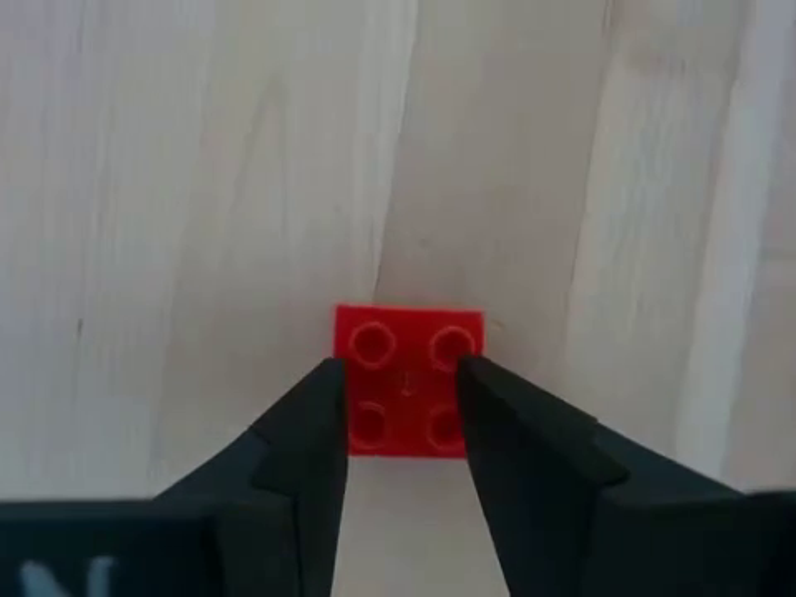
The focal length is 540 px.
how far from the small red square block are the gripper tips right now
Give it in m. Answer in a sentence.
That's about 0.009 m.
